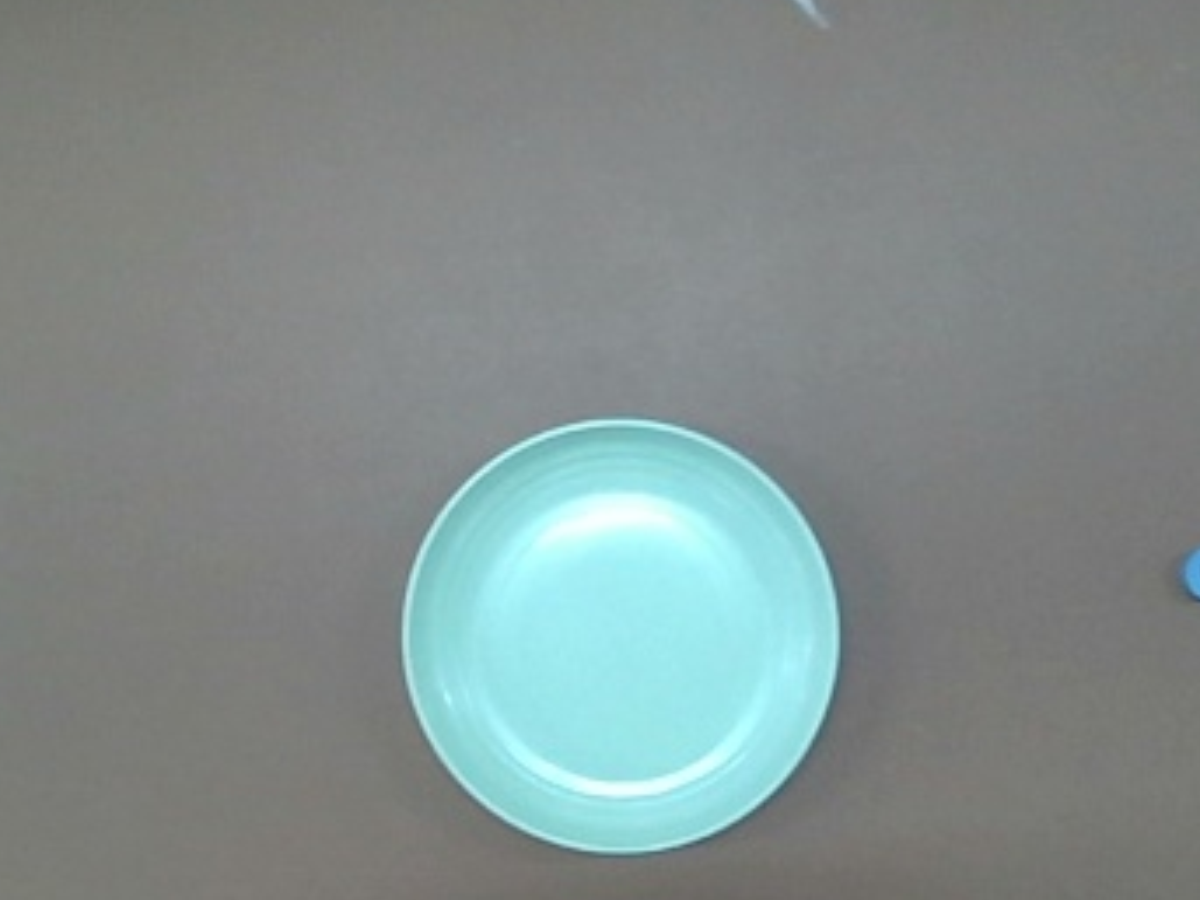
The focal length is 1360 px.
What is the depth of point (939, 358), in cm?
62.2
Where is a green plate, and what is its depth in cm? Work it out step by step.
Pixel: (624, 639)
Opposite edges: (404, 637), (837, 637)
Span in pixels = 837 - 404 = 433 px
Actual span ≈ 19.6 cm
Distance from the camera = focal length · actual span / span in pixels = 1360 · 19.6 / 433 = 61.6 cm
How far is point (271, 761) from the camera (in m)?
0.655
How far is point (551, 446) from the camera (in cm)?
61.5
